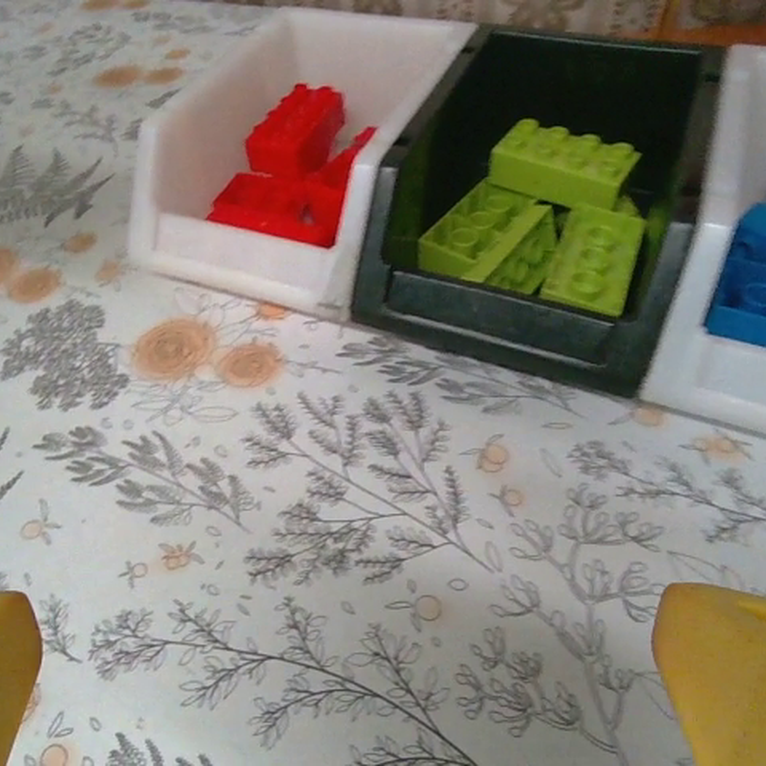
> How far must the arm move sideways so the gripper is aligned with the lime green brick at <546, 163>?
Right: 10.0 cm
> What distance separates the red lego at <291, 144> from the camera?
33.2 cm
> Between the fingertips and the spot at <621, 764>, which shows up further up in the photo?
The fingertips
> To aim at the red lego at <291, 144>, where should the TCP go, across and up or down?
Left: 2.5 cm and up: 4.6 cm
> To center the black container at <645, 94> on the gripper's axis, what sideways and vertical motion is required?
Right: 15.2 cm and up: 7.2 cm
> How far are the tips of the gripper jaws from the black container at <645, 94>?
31.4 cm
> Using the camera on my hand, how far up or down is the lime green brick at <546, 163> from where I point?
Up: 4.1 cm
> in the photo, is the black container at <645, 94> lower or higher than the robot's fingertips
Higher
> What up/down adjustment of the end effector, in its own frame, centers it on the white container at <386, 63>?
Up: 8.7 cm
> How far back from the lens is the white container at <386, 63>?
35.4 cm
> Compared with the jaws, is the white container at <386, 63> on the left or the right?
Right
